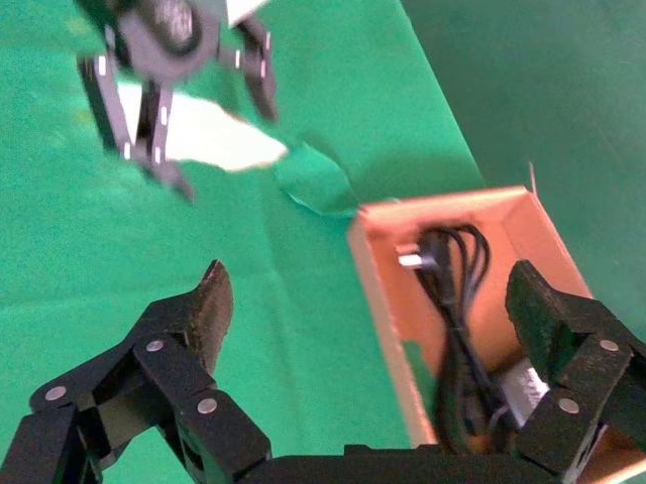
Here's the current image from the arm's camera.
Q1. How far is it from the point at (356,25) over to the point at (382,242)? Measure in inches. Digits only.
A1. 13

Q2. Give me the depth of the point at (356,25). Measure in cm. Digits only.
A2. 58

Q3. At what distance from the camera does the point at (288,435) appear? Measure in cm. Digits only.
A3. 32

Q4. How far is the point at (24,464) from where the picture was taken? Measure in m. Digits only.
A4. 0.07

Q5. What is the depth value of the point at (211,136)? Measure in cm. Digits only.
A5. 44

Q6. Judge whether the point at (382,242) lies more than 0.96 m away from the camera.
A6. No.

